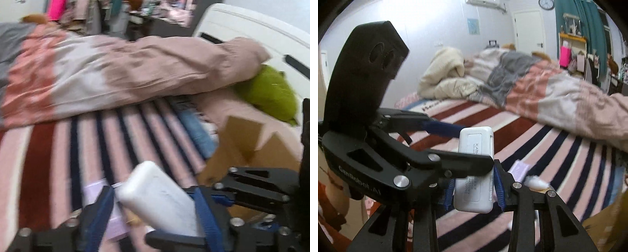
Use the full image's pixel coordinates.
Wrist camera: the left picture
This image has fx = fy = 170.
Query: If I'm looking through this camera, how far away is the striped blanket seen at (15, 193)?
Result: About 22.6 cm.
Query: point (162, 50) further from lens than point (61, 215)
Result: Yes
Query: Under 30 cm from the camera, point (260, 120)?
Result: No
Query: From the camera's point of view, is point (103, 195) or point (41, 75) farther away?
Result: Farther: point (41, 75)
